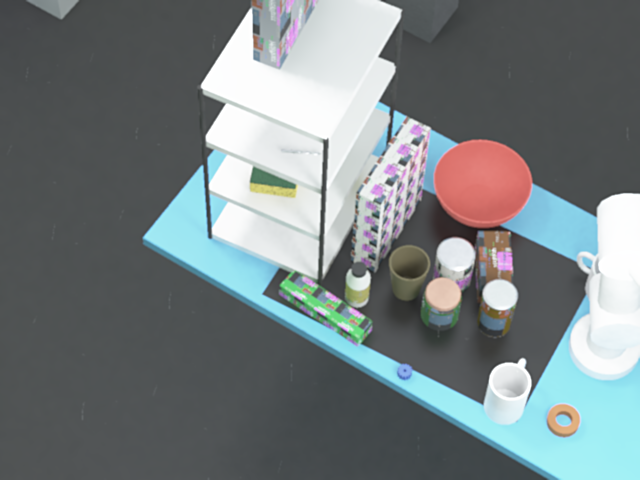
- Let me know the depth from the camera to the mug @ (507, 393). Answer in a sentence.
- It's roughly 3.29 m from the lens.
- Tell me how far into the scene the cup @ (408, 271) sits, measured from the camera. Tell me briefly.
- About 3.41 m from the camera.
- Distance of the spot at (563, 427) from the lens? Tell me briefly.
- About 3.24 m from the camera.
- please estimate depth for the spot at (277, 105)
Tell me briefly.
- 3.00 m.
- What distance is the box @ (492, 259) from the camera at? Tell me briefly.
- Approximately 3.37 m.
